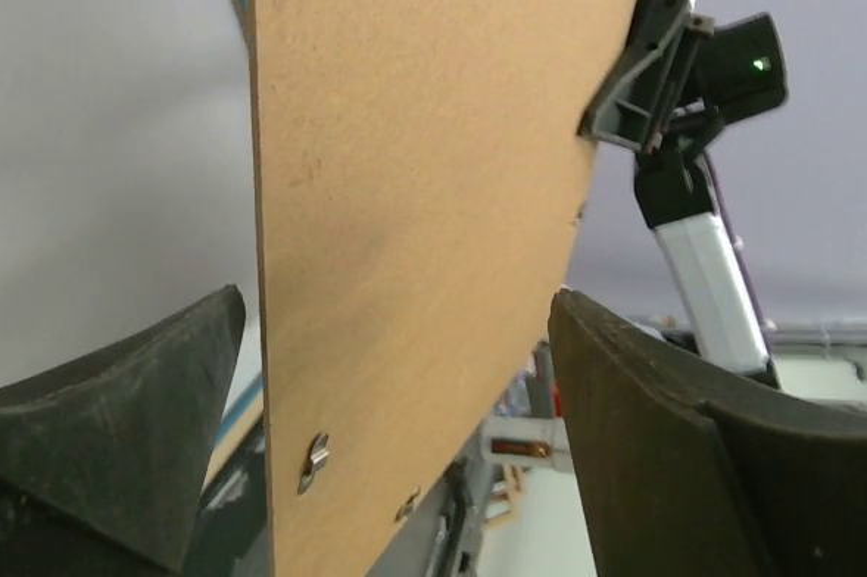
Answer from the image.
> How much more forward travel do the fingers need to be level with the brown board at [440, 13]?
Approx. 0.065 m
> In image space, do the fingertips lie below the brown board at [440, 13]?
Yes
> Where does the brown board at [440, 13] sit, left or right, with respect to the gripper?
Right
